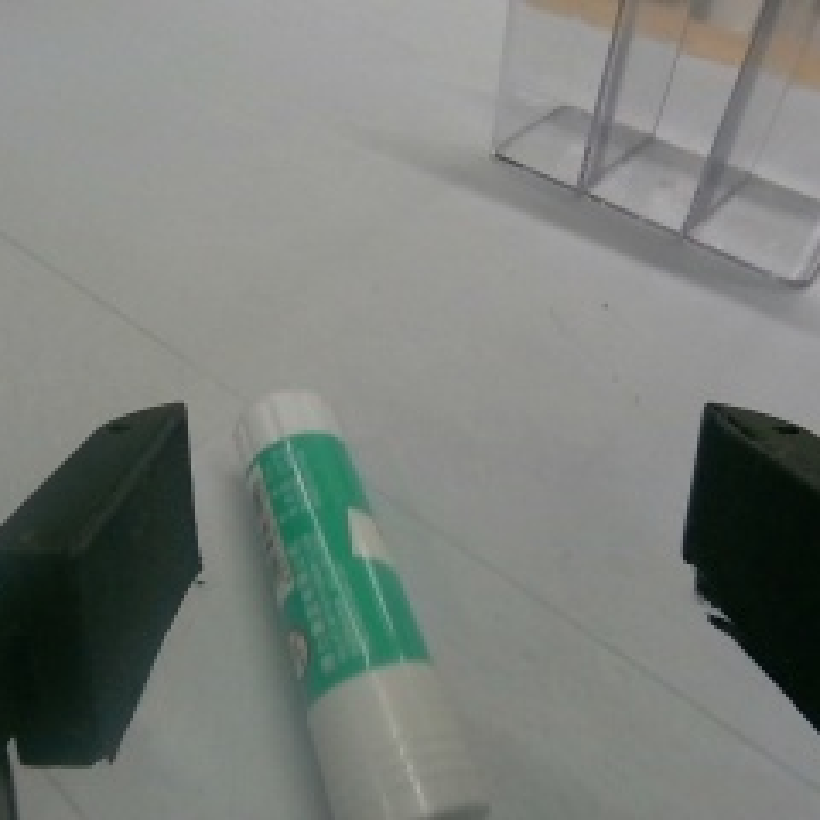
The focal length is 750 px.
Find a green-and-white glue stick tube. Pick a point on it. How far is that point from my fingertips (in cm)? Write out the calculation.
Where the fingertips would meet: at (433, 452), depth ≈ 11.2 cm
Green-and-white glue stick tube: at (398, 773), depth ≈ 12.2 cm
Forward = object depth − fingertip depth = 12.2 − 11.2 = 1.0 cm
Right of the fingertips ≈ -0.5 cm
Down from the fingertips ≈ 5.4 cm
Total distance = √(forward² + right² + down²) = √(1.0² + (-0.5)² + 5.4²) = 5.5 cm
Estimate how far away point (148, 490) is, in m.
0.08
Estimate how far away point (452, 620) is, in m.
0.17
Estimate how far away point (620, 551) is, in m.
0.18
